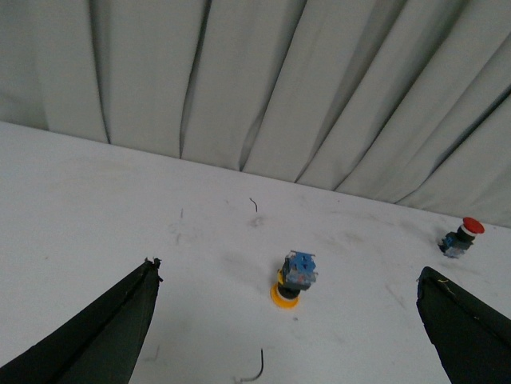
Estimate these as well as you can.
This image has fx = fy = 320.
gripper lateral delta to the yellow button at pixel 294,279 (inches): 1.4 to the right
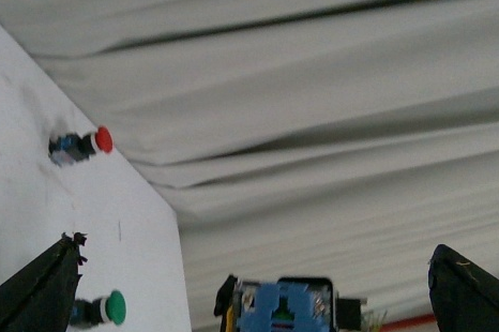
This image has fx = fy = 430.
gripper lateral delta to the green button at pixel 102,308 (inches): 5.0 to the left
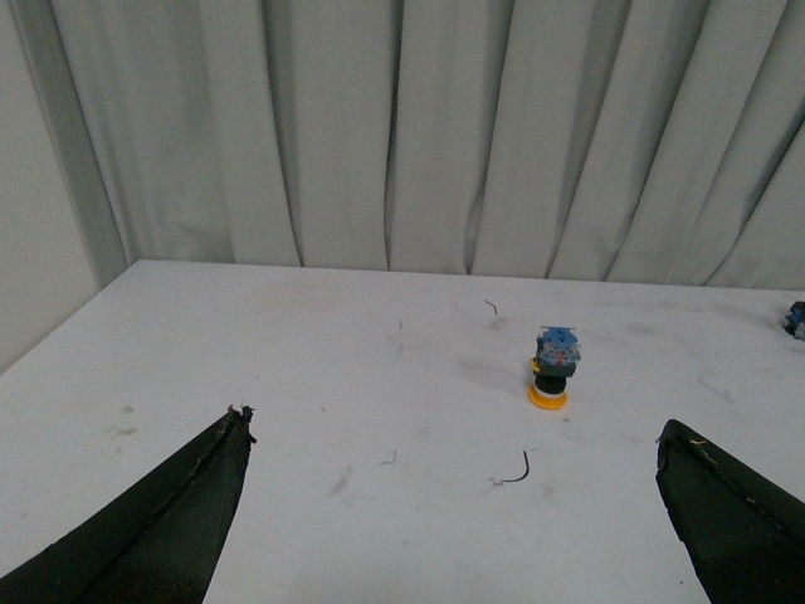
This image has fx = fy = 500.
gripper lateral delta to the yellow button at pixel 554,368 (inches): 5.1 to the right
